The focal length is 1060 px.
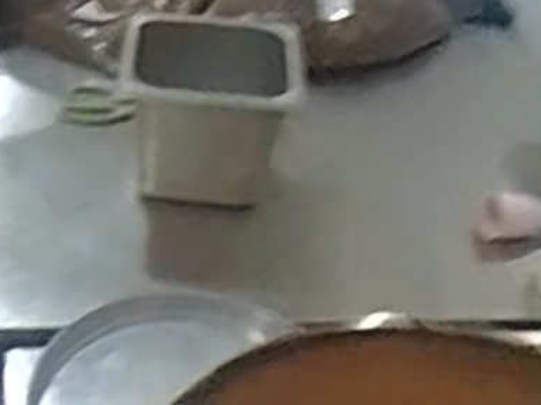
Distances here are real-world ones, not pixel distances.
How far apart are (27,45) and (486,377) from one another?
3.441 ft

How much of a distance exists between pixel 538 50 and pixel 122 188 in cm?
65.0

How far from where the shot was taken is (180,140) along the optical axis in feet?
3.498

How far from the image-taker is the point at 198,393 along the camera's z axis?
1.021 ft

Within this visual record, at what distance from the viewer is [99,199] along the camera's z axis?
3.564 feet

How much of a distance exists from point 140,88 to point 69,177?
128 mm

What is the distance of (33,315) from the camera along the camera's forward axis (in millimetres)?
943

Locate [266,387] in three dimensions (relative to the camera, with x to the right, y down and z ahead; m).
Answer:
(-0.002, 0.051, 0.309)

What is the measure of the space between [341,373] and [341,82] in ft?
3.490

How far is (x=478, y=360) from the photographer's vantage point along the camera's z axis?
11.59 inches

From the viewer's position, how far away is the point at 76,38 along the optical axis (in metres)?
1.268

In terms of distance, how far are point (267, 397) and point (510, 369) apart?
0.210 feet

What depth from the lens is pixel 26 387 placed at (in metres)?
0.902

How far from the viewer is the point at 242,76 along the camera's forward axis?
1039 mm

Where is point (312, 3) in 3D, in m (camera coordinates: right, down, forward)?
(0.050, -0.243, 1.313)

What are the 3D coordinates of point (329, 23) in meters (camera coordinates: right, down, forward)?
(0.069, -0.217, 1.302)

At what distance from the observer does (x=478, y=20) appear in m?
1.514
